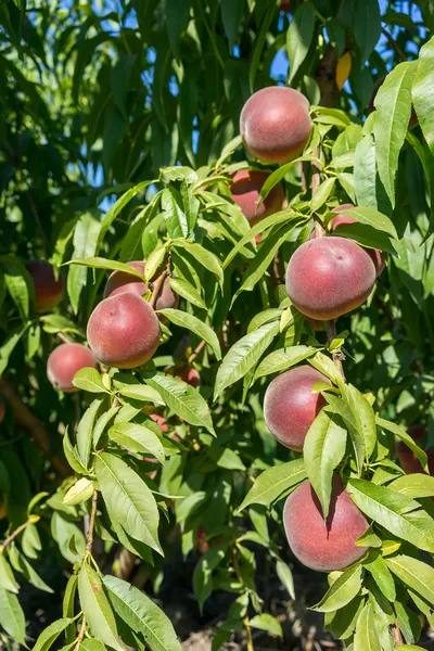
est. distance the narrow elongated leaf seen at [393, 122] to the ripe peach seen at [321, 533] (cm): 36
width of the ripe peach seen at [321, 533] (cm): 8
the narrow elongated leaf seen at [393, 122] size along longest axis (cm): 12
